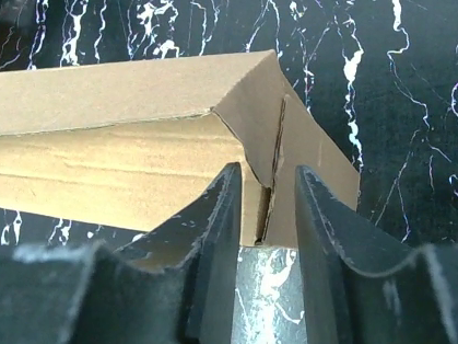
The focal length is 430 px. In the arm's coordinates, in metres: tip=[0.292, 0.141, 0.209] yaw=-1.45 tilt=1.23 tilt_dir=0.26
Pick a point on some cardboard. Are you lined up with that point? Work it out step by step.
Cardboard: at (210, 105)
Spot straight below the gripper: (366, 224)
Error right in the picture ~ -0.014 m
Error up in the picture ~ 0.022 m
Picture right, in the arm's axes = (cos(yaw), sin(yaw)) = (cos(-1.45), sin(-1.45)) = (0.121, -0.993)
Picture up, in the arm's axes = (-sin(yaw), cos(yaw)) = (0.993, 0.121)
Move = error right * picture right + error up * picture up = -0.014 * (0.121, -0.993) + 0.022 * (0.993, 0.121) = (0.020, 0.017) m
Goal = tip + move = (0.292, 0.141) + (0.020, 0.017) = (0.312, 0.158) m
Length of the move = sqrt(0.020**2 + 0.017**2) = 0.026 m
Lined up (within 0.02 m)? 0.026 >= 0.02, so no
